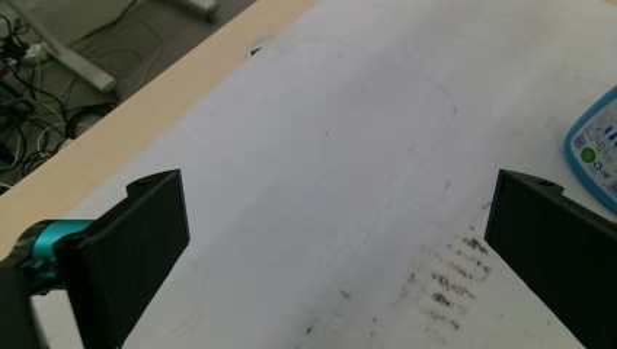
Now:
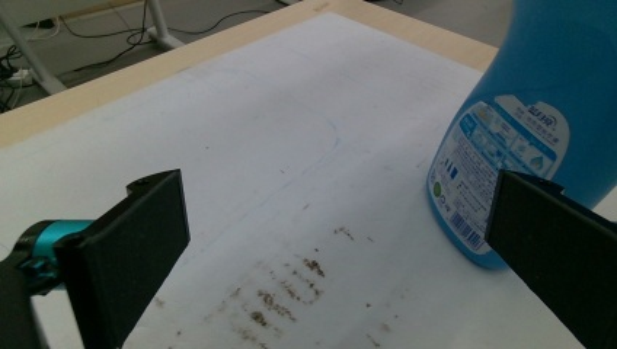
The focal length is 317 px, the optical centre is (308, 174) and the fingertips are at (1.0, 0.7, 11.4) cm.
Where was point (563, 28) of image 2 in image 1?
out of view
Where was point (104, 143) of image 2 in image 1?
[222, 143]
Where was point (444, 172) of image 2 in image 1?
[603, 139]
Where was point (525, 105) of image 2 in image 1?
out of view
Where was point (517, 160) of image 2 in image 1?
out of view
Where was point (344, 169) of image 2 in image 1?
[472, 139]
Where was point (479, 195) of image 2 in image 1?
out of view
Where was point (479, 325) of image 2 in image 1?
out of view
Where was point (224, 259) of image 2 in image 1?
[389, 247]
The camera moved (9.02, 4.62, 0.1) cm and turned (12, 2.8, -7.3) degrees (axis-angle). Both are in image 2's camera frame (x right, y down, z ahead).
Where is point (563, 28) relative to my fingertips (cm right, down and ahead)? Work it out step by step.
Same point in image 1: out of view, so can't triangulate
Depth ~ 12.2 cm
Right of the camera = (x - centre x) * depth / focal length = (563 - 308) * 12.2 / 317 = 9.8 cm
Down from the camera = (y - centre y) * depth / focal length = (28 - 174) * 12.2 / 317 = -5.6 cm
From the fingertips = (right, down, depth) - fingertips = (9.8, -5.6, 12.2) - (1.0, 0.7, 11.4) = (8.8, -6.3, 0.8) cm
Between the fingers? no
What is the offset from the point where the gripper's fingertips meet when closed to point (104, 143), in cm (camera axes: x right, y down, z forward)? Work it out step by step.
Same point in image 1: (222, 143)
Lens distortion: small
Corrected for the turn = (222, 143) rotated by (-12, -2.8, 7.3) degrees = (206, 198)
Disparity in x = 206 - 104 = 102 px
Pixels from centre = 206 - 308 = -102 px
Depth = (focal length * move right - pixels from centre * move ahead) / disparity = (317 * 9.02 - (-102) * 0.1) / 102 = (2859.34 - (-10.2)) / 102 = 2869.54 / 102 = 28.1 cm
Right of the camera ~ -18.3 cm
Down from the camera ~ -2.8 cm
From the fingertips = (right, down, depth) - fingertips = (-18.3, -2.8, 28.1) - (1.0, 0.7, 11.4) = (-19.3, -3.5, 16.7) cm
Between the fingers? no
